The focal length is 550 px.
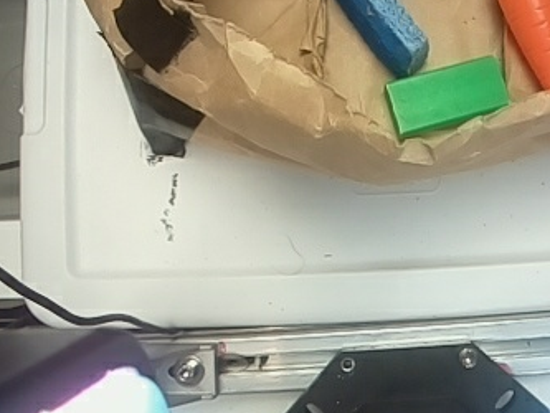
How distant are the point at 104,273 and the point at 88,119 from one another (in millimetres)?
85

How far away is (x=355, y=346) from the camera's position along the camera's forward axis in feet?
0.934

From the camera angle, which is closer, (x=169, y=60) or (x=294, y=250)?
(x=169, y=60)

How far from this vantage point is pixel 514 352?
10.75 inches

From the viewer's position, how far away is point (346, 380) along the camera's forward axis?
10.80 inches

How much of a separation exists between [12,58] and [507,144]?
29.8cm

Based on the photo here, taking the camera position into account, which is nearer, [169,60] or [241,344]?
[169,60]

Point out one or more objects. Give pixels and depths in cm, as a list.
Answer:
- white plastic tabletop (384,232): 28.7 cm

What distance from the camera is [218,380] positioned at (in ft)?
0.962

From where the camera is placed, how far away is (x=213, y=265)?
11.77 inches

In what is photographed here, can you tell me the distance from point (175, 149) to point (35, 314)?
0.393ft

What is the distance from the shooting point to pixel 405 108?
0.899 feet

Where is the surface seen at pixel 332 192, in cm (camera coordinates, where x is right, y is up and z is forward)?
(3.0, 0.7, 29.1)

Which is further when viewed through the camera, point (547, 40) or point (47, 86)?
point (47, 86)

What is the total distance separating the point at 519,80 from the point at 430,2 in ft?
0.217

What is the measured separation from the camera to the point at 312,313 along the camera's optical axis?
11.43 inches

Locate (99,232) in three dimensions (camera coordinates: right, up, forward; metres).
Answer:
(-0.096, -0.014, 0.309)

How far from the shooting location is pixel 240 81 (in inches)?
6.97
